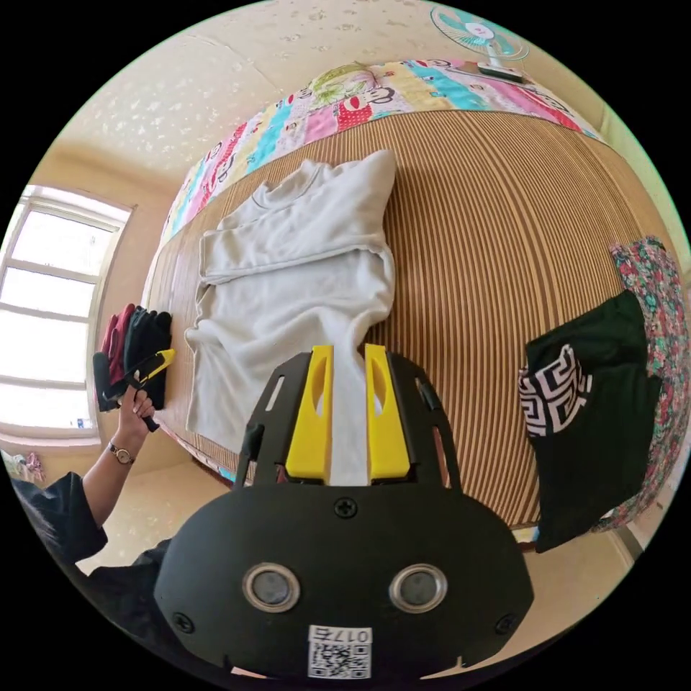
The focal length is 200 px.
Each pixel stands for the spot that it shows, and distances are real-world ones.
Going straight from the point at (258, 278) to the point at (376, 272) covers 7.8 inches.
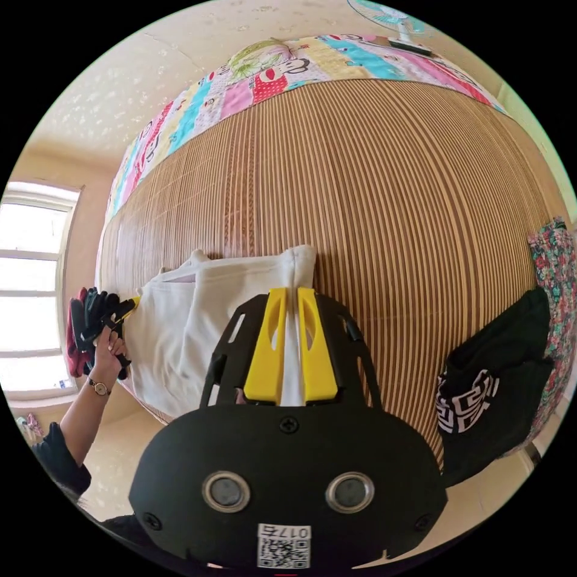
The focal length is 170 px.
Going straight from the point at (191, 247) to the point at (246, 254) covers 4.4 inches.
